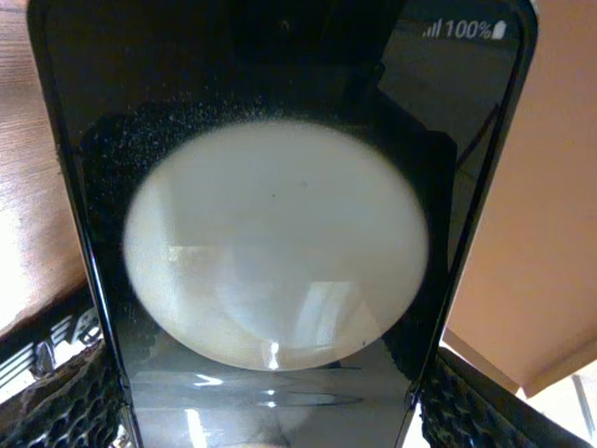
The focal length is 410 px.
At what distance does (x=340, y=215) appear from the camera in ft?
0.241

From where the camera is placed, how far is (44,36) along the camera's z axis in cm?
5.8

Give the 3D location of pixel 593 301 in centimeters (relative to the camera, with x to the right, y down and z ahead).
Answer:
(60.3, 15.9, 84.6)

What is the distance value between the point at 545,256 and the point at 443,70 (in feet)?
3.044

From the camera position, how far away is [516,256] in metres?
0.866

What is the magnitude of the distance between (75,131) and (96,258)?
0.080 feet

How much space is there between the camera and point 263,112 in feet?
0.212

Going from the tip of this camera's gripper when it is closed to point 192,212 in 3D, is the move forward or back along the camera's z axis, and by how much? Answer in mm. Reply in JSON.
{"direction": "back", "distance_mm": 23}

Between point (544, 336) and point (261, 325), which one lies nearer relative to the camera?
point (261, 325)

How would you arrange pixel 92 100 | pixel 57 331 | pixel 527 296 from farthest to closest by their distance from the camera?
pixel 527 296 > pixel 57 331 > pixel 92 100

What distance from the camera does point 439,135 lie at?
67 millimetres

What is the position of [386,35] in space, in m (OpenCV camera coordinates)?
(0.013, -0.028, 0.060)

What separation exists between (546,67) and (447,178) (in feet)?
2.684

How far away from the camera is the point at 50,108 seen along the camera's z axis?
0.063 m

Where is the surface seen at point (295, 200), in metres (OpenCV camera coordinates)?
(-0.001, -0.004, 0.072)

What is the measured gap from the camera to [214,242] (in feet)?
0.245

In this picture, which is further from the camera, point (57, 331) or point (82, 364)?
point (57, 331)

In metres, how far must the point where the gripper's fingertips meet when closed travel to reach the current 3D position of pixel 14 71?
0.215

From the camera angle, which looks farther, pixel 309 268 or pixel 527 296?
pixel 527 296

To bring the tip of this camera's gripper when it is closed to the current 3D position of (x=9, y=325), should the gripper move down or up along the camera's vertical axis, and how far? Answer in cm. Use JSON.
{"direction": "down", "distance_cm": 6.0}

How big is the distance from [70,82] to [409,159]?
56 millimetres

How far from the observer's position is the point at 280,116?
0.065m

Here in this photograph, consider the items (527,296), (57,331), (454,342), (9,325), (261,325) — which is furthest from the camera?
(454,342)

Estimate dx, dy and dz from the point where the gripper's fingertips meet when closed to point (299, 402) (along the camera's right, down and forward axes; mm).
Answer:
(6, 9, 1)

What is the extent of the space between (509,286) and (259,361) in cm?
93.5

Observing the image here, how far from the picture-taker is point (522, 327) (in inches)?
35.78

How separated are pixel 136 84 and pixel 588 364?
41.63 inches
